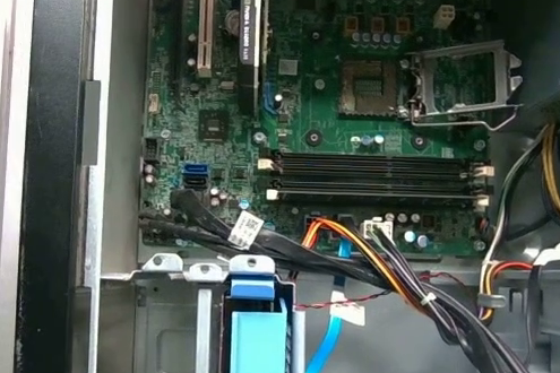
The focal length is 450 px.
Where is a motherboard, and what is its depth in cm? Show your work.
Pixel: (312, 95)
Edge pixels: (147, 101), (477, 117)
Span in pixels = √((477 - 147)² + (117 - 101)²) = 330 px
Real span ≈ 23.2 cm
Distance = focal length · real span / span in pixels = 450 · 23.2 / 330 = 31.6 cm
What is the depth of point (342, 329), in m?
0.334
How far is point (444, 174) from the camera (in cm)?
31.2
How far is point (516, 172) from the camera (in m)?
0.312
